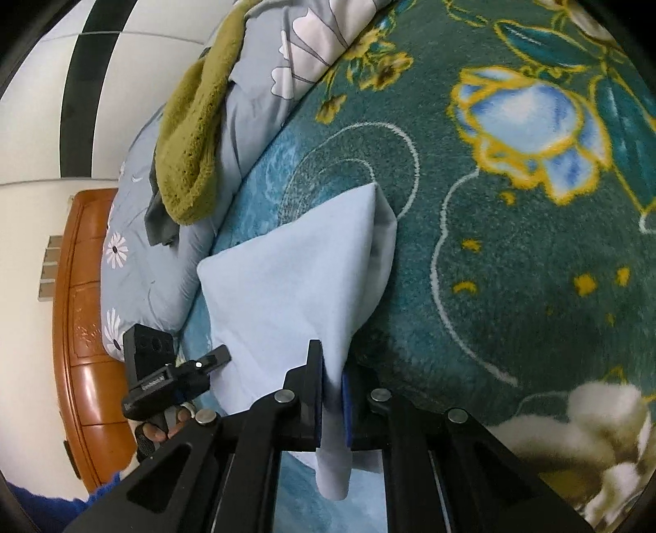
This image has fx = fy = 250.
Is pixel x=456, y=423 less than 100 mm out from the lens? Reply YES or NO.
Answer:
YES
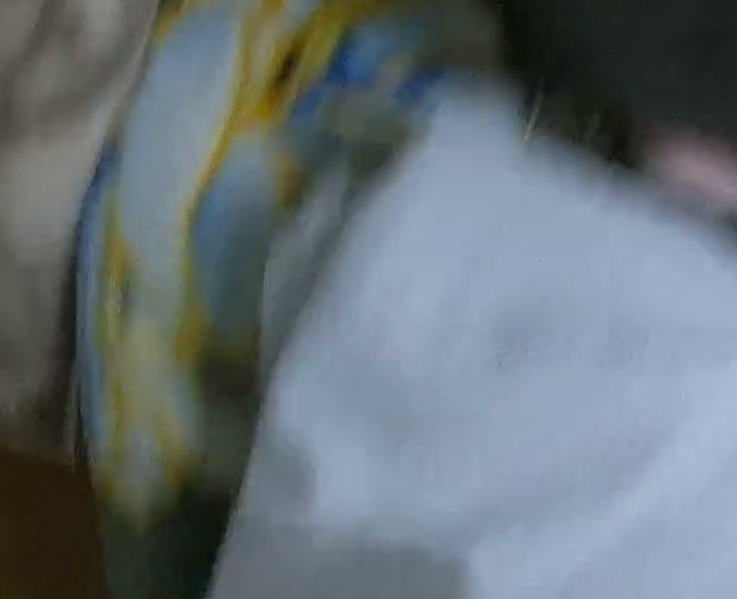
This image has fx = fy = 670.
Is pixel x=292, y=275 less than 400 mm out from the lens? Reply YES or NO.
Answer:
YES
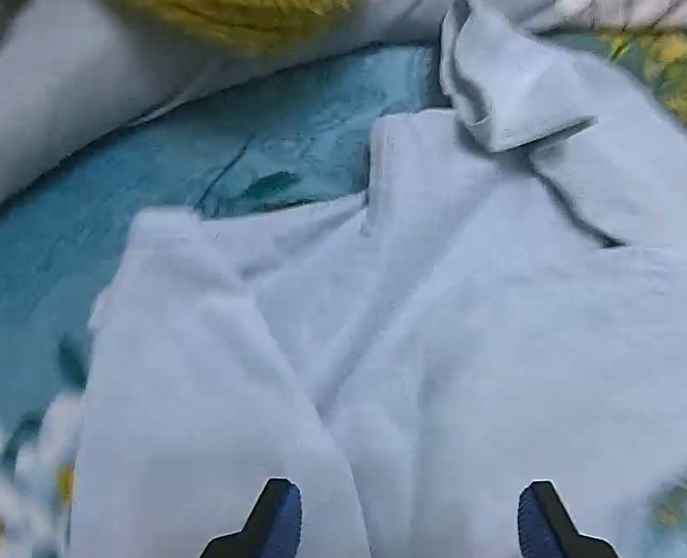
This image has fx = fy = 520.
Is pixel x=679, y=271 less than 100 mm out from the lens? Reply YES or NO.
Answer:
NO
